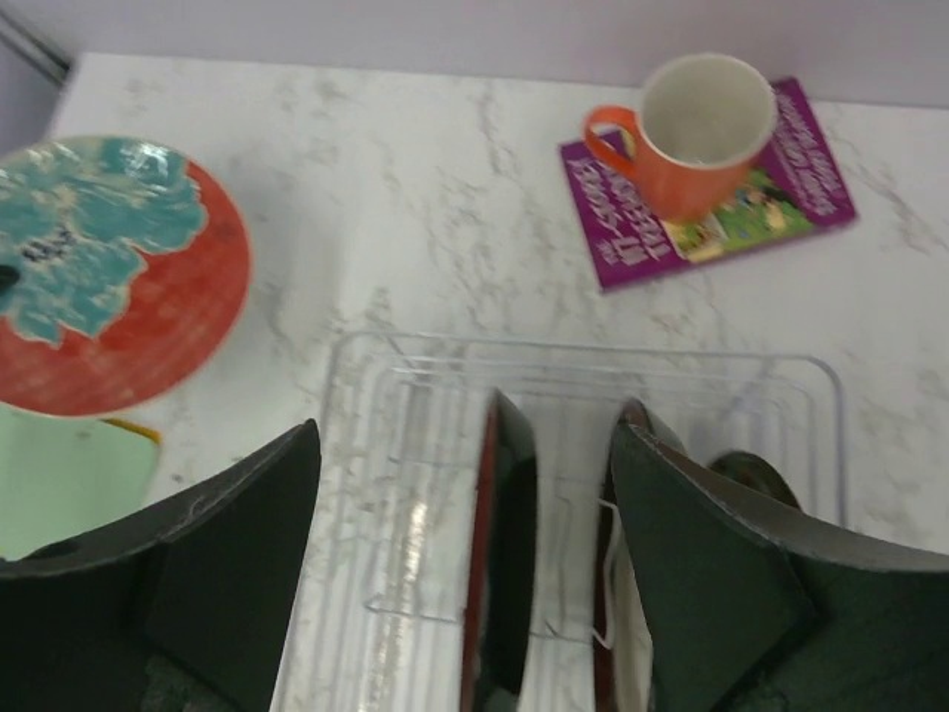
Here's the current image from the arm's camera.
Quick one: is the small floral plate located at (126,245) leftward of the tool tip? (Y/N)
Y
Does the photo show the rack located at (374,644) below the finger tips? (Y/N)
Y
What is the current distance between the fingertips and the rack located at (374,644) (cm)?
36.1 cm
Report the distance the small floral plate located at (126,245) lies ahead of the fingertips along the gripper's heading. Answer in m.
0.267 m
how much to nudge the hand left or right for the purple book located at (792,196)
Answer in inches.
Right: 9.8 in
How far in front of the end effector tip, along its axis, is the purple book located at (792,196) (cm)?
29.6 cm
